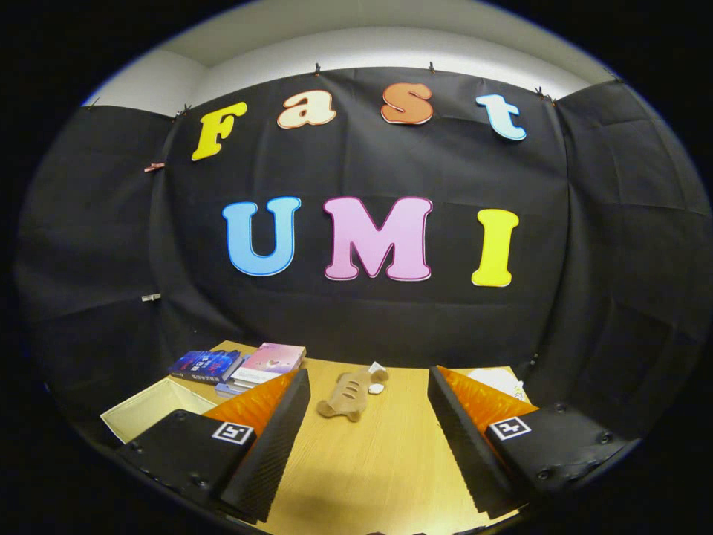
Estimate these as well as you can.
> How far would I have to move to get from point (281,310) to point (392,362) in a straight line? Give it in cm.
46.9 cm
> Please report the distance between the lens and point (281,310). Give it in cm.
87.3 cm
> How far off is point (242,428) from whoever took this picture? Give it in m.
0.065 m
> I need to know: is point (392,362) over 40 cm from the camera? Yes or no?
Yes
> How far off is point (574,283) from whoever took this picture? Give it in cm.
63.4 cm
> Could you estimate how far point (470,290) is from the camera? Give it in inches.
29.8 in
